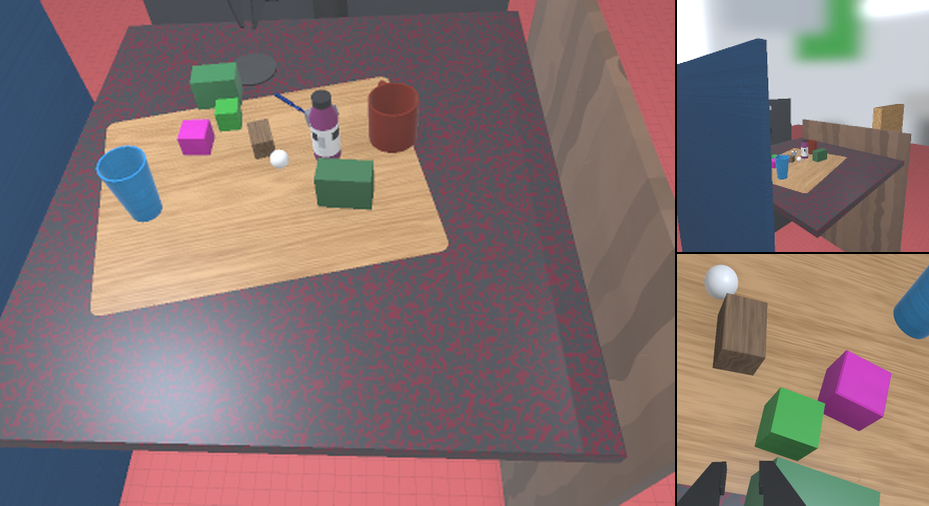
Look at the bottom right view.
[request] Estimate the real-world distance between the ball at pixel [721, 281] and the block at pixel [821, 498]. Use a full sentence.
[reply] Measured in 3D, the distance from the ball at pixel [721, 281] to the block at pixel [821, 498] is 20.1 centimetres.
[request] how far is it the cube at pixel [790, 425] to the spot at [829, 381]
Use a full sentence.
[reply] From the cube at pixel [790, 425] to the spot at [829, 381] it is 7.3 centimetres.
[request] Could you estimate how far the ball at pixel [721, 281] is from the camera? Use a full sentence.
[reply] The camera's distance to the ball at pixel [721, 281] comes out to 34.5 centimetres.
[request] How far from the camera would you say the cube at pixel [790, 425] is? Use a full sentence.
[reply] In camera coordinates, the cube at pixel [790, 425] has a depth of 29.9 centimetres.
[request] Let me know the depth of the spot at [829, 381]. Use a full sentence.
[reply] The distance from the camera to the spot at [829, 381] is 35.6 centimetres.
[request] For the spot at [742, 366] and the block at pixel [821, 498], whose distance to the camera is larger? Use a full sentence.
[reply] Looking at the spot at [742, 366] and the block at pixel [821, 498], the one further back is the spot at [742, 366].
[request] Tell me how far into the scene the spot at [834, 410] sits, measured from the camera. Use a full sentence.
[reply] The z-distance from the camera to the spot at [834, 410] is 35.0 centimetres.
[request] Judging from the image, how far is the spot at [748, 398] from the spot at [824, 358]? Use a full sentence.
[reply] The spot at [748, 398] and the spot at [824, 358] are 9.4 centimetres apart.
